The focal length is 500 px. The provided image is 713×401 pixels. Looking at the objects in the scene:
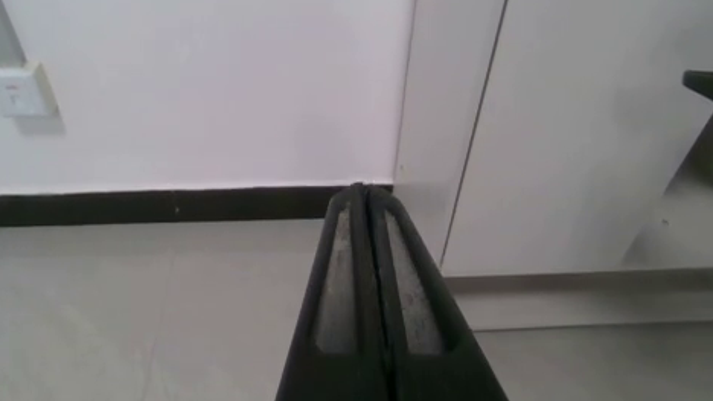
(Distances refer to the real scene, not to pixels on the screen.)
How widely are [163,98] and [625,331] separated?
0.669 meters

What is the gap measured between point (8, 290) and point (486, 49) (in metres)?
0.646

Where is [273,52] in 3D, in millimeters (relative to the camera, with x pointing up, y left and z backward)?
(176, 101, -590)

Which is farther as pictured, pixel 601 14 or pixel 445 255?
pixel 445 255

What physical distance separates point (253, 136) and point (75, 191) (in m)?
0.265

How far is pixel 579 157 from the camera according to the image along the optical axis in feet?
1.523

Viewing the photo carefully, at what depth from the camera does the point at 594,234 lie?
53.8cm

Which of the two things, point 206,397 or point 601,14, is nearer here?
point 601,14

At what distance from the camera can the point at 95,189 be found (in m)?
0.666

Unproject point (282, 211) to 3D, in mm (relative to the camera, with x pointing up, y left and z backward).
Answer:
(-16, 112, -730)

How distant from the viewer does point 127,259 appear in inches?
26.11

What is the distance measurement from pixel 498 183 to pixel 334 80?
258mm

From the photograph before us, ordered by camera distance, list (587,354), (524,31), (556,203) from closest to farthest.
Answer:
(524,31) < (556,203) < (587,354)

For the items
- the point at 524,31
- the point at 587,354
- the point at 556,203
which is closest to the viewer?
the point at 524,31

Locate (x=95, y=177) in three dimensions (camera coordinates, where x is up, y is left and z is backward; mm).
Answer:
(32, 360, -655)

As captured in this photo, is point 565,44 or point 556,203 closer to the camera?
point 565,44

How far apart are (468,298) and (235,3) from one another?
455mm

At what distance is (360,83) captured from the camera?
0.627 meters

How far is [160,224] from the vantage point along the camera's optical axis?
713mm

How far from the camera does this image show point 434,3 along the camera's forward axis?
0.492 metres

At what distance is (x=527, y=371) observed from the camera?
60.8 centimetres

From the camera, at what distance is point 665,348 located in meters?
0.651

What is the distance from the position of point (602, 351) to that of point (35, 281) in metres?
0.747
